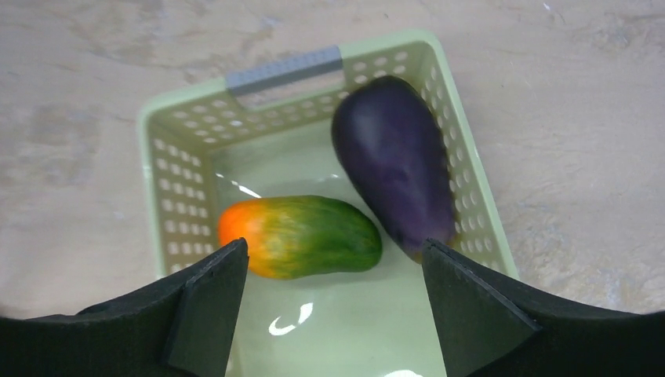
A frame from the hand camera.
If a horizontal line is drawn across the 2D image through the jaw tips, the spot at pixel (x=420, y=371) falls below it.
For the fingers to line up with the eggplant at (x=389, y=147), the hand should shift 35 mm to the right.
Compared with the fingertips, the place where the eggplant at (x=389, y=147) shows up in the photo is higher.
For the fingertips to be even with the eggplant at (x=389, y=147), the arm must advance 93 mm.
